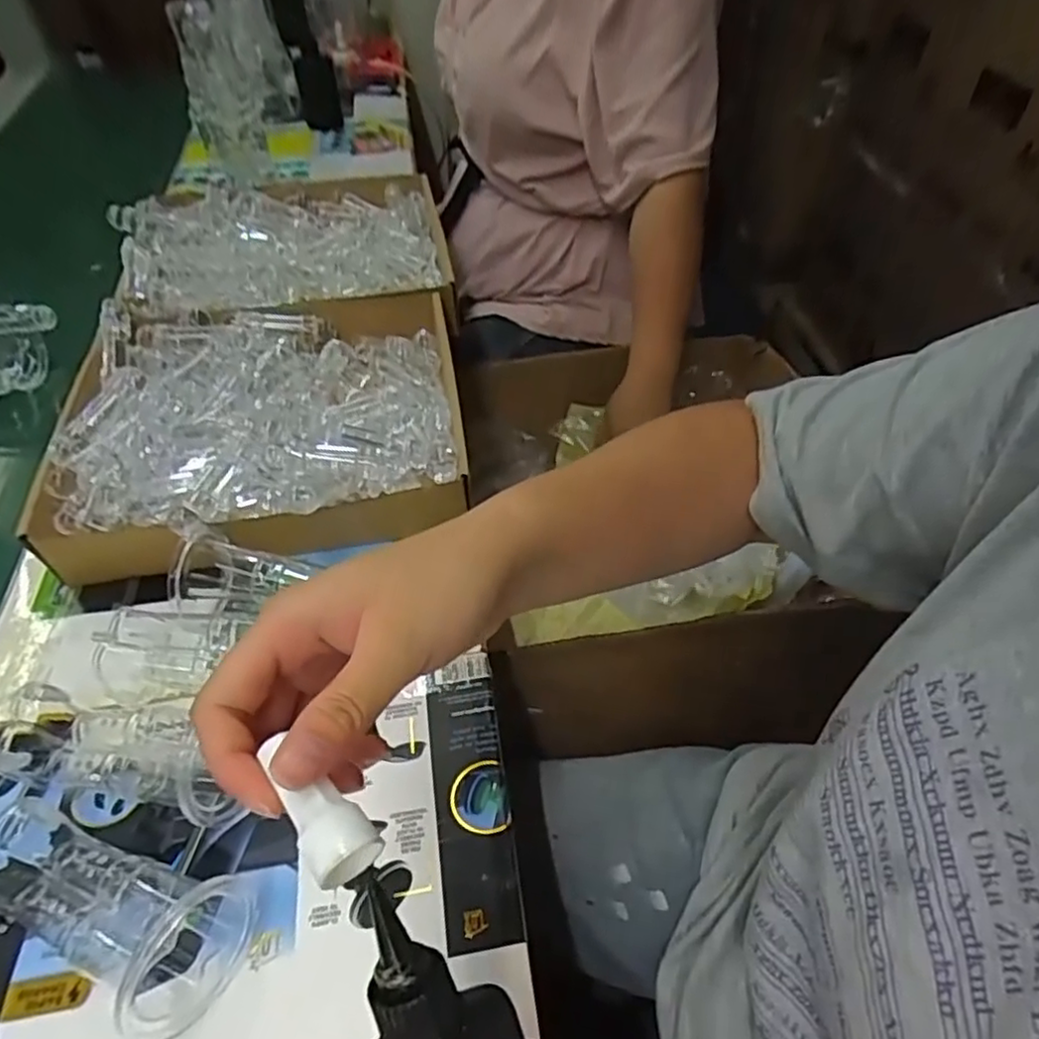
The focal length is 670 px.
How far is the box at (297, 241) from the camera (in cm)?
73.6
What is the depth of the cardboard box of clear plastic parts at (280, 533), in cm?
55.8
